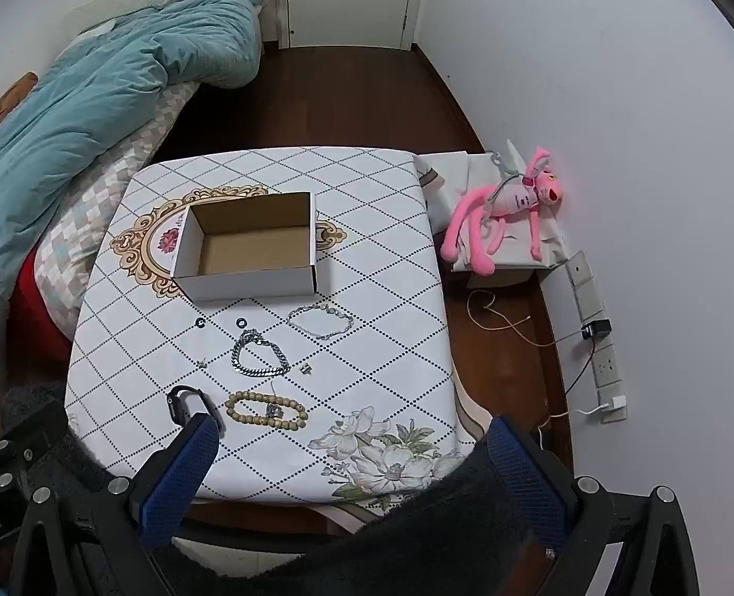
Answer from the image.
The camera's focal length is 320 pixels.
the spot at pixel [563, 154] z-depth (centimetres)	70.7
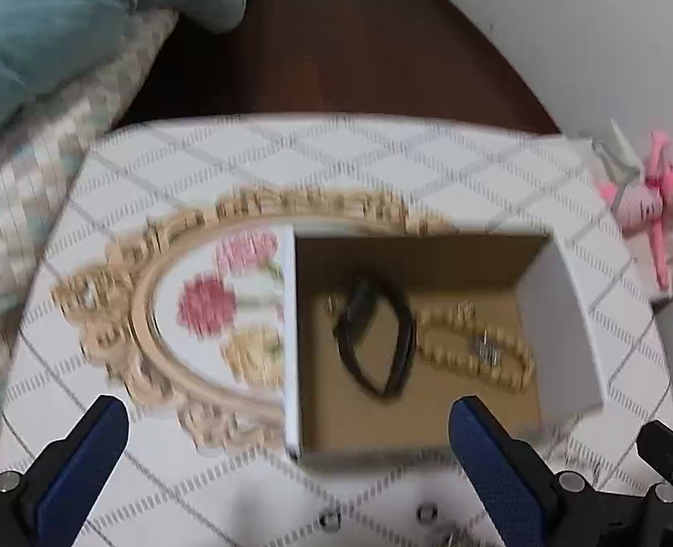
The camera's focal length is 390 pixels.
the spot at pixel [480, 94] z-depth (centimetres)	124.2
